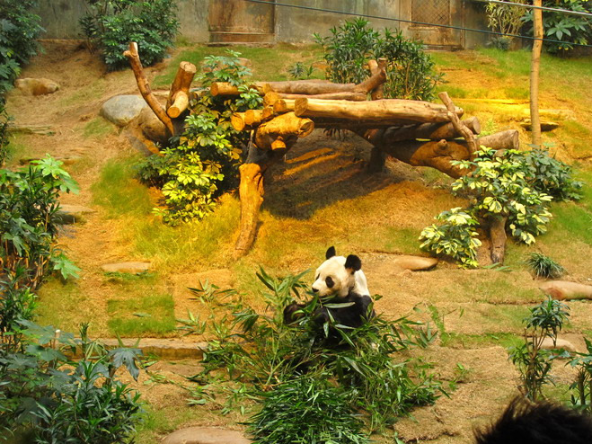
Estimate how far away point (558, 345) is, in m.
6.742
